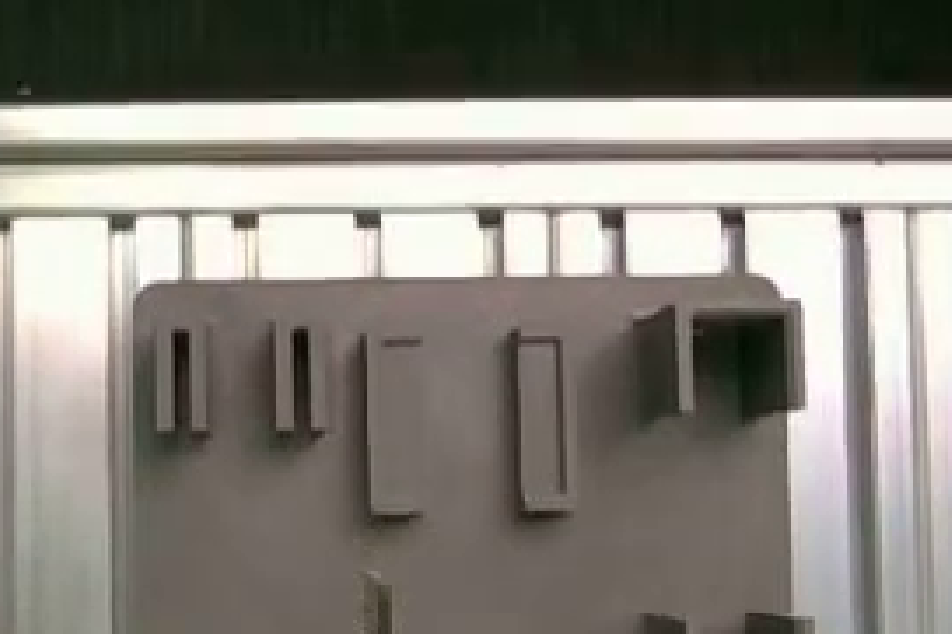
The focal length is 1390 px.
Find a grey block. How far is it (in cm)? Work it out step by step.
Location: (551, 460)
Opposite edges: (132, 633), (800, 620)
Span in pixels = sqrt((800 - 132)^2 + (633 - 620)^2) = 668 px
Real span: about 20.2 cm
Depth = focal length * real span / span in pixels = 1390 * 20.2 / 668 = 42.0 cm
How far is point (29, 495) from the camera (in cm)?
44.1
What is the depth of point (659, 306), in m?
0.444
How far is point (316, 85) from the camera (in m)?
1.255
